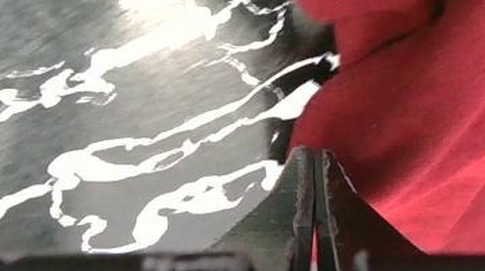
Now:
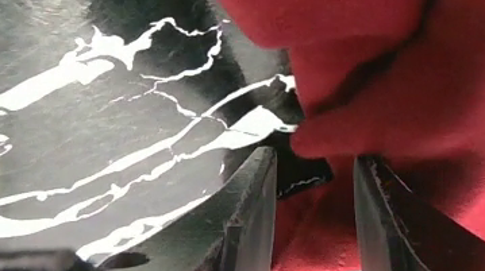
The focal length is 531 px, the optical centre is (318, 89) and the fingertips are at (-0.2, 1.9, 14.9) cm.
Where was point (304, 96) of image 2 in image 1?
[343, 69]
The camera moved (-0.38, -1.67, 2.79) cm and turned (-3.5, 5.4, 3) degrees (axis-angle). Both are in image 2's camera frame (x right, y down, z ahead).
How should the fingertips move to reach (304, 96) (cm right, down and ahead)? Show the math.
Match in image 1: (343, 69)
Lens distortion: small
Corrected for the turn = (343, 69) rotated by (3.5, -5.4, -3) degrees = (291, 36)
Parallax in y = 36 - 96 = -60 px
Pixels from centre = 36 - 89 = -53 px
Depth = (focal length × move down - pixels from centre × move ahead) / parallax = (531 × (-1.67) - (-53) × 2.79) / (-60) = (-886.77 - (-147.87)) / (-60) = -738.9 / (-60) = 12.3 cm
Right of the camera = (x - centre x) × depth / focal length = (304 - 318) × 12.3 / 531 = -0.3 cm
Down from the camera = (y - centre y) × depth / focal length = (96 - 89) × 12.3 / 531 = 0.2 cm
From the fingertips = (right, down, depth) - fingertips = (-0.3, 0.2, 12.3) - (-0.2, 1.9, 14.9) = (-0.1, -1.7, -2.6) cm
If I closed now, would that point be between the fingertips? no
